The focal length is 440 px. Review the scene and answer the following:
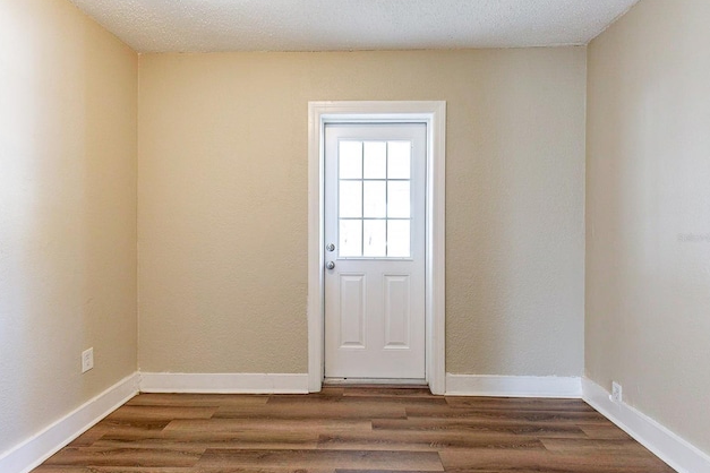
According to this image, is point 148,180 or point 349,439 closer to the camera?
point 349,439

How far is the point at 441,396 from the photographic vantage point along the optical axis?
2998 mm

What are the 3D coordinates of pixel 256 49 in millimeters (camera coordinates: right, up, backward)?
(-676, 1286, -3010)

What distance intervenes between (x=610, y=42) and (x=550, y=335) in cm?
191

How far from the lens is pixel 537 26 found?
2.70 metres

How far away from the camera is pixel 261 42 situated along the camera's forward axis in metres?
2.90

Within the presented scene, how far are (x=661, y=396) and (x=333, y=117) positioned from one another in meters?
2.54

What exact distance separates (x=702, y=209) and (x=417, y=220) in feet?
5.54

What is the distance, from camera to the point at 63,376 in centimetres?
237

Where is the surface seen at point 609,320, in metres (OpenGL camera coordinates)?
(1.56, -0.52, -2.68)

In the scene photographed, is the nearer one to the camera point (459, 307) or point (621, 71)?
point (621, 71)

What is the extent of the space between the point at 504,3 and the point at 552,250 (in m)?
1.58

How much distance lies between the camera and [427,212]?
10.5 ft

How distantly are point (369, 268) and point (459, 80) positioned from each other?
1.47 m

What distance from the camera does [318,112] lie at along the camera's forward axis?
3.05 m

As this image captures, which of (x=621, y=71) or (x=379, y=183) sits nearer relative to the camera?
(x=621, y=71)

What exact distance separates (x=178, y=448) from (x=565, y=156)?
296 centimetres

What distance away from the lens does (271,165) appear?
10.0 feet

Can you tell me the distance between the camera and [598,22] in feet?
8.66

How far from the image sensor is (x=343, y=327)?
10.8ft

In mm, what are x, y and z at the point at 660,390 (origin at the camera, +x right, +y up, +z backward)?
(1550, -783, -2217)
